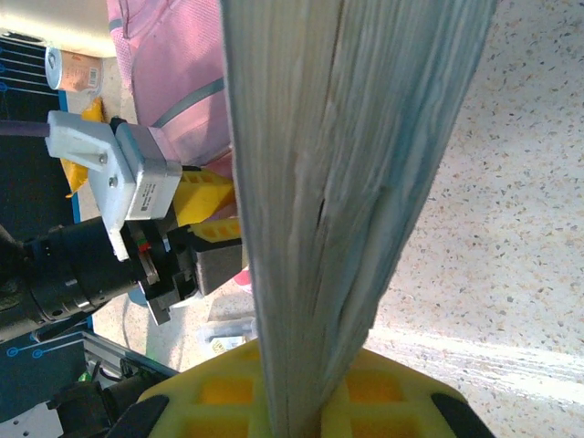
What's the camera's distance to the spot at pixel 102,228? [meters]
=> 0.233
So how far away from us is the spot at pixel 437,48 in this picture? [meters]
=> 0.057
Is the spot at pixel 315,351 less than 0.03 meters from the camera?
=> no
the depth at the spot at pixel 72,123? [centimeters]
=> 18.6
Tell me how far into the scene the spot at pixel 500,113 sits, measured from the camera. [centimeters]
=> 21.8
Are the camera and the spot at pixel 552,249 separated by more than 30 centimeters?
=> no
